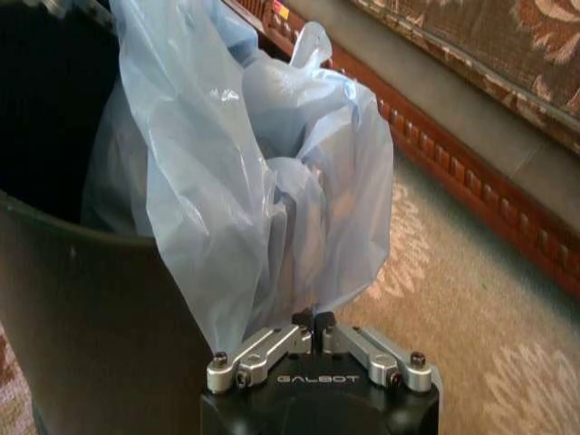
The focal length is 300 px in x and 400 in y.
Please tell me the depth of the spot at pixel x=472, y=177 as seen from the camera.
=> 0.642 m
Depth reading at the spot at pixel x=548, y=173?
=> 0.568 m
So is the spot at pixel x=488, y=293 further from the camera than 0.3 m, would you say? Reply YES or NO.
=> YES
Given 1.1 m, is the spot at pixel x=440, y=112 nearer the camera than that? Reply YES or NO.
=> YES
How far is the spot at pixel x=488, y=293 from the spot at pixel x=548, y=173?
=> 0.213 m
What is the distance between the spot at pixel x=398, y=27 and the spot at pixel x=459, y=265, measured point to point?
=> 0.411 m
